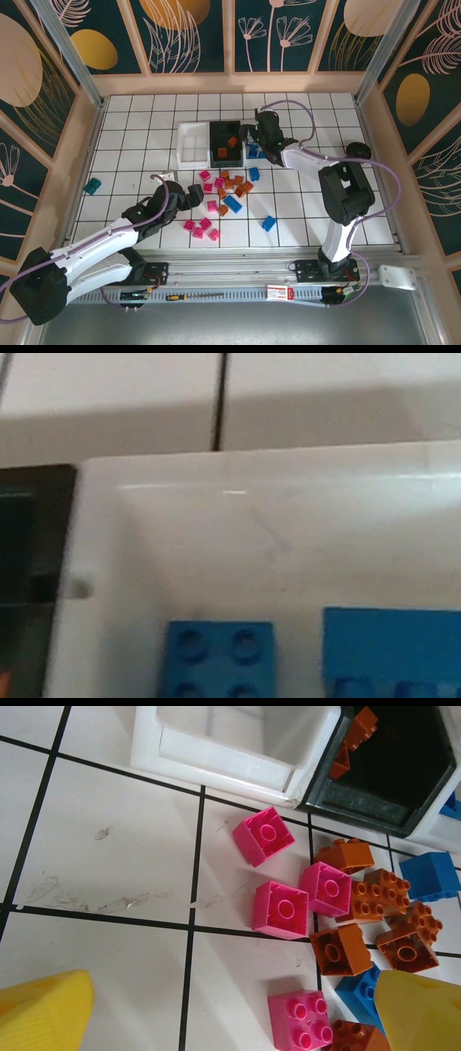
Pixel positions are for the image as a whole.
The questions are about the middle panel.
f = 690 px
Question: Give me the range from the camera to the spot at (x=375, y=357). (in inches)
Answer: 10.7

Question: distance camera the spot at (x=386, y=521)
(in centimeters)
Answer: 17.3

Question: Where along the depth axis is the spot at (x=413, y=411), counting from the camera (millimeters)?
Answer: 258

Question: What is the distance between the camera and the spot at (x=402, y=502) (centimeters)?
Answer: 16.6

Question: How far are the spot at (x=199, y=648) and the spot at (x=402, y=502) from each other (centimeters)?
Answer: 7.2

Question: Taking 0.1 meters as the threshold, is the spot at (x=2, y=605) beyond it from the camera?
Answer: Yes

